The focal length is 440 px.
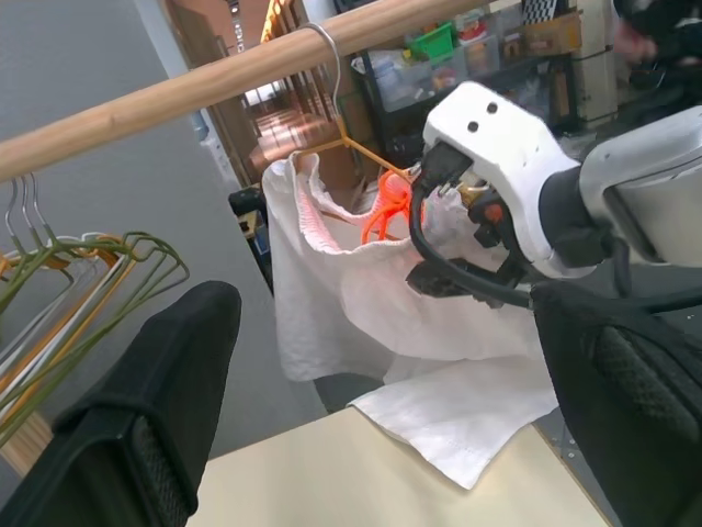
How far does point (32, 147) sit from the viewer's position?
278 mm

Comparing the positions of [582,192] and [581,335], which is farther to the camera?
[582,192]

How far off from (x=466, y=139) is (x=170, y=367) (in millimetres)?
175

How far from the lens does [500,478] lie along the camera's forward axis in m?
0.31

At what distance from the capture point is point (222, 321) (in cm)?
8.8

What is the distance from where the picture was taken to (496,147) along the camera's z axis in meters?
0.20

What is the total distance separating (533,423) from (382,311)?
0.15 meters

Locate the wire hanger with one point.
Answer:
[346, 139]

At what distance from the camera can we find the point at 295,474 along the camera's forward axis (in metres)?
0.37

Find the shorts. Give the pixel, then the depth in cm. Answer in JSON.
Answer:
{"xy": [362, 286], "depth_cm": 36.9}

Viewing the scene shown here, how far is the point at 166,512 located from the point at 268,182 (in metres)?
0.41

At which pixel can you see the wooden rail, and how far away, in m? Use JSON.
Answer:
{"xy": [165, 92], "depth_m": 0.275}

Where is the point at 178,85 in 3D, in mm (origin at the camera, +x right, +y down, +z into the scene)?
(-110, -116, 275)

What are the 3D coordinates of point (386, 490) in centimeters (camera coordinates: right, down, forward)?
(2.8, 17.2, 33.1)

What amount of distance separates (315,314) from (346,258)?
15.7cm

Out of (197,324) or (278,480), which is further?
(278,480)

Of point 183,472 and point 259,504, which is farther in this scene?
point 259,504

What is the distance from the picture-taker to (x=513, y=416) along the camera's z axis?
0.35 m

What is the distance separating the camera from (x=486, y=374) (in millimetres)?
392

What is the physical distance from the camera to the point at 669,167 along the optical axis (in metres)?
0.16
